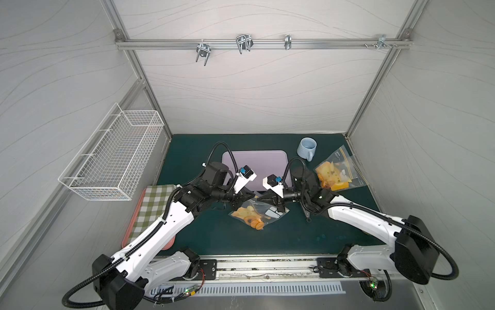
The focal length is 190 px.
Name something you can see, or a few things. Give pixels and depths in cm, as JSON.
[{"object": "clear resealable bag held", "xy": [348, 175], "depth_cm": 85.3}, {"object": "white wire basket", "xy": [111, 163], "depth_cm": 69.8}, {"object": "aluminium base rail", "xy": [268, 267], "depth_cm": 76.9}]
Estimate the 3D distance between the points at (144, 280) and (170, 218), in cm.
15.8
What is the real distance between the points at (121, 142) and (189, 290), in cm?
62.9
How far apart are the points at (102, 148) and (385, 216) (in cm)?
91.0
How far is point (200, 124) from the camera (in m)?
1.217
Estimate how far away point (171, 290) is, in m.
0.733
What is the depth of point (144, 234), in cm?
43.9
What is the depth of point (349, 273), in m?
0.668
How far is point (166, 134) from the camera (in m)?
1.232
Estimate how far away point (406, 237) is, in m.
0.424
